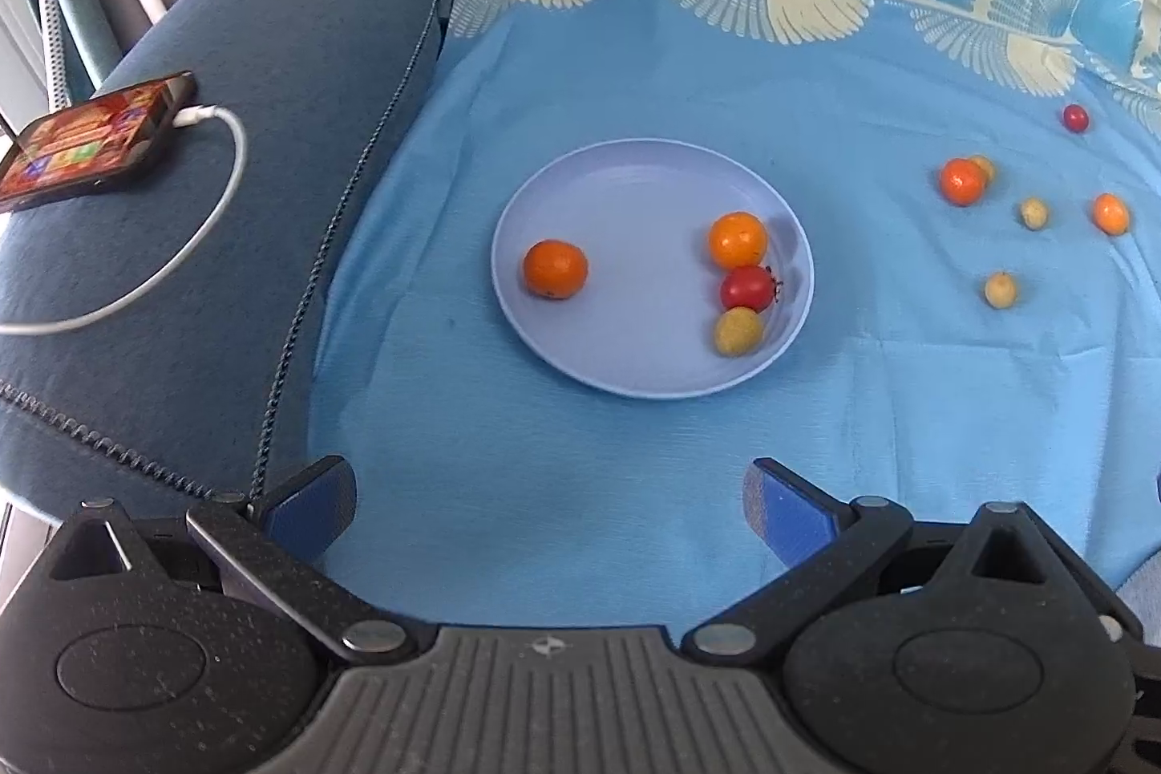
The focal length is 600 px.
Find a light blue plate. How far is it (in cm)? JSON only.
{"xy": [639, 208], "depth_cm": 38.3}
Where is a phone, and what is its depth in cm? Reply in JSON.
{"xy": [95, 146], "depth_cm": 23.0}
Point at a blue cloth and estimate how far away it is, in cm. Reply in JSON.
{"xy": [519, 493], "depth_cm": 29.8}
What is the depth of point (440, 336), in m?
0.349
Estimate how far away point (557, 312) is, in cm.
34.8
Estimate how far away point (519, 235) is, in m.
0.369
